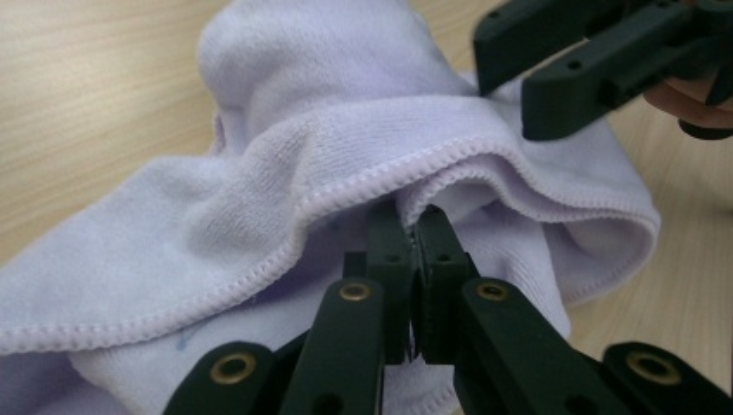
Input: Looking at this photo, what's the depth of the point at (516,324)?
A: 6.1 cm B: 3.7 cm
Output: A
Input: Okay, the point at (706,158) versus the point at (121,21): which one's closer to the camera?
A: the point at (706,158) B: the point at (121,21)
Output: B
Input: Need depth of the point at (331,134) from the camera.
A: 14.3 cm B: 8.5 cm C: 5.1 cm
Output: B
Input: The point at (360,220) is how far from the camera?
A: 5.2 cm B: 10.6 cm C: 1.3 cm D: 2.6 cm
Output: B
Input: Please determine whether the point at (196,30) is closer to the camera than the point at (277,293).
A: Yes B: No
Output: B
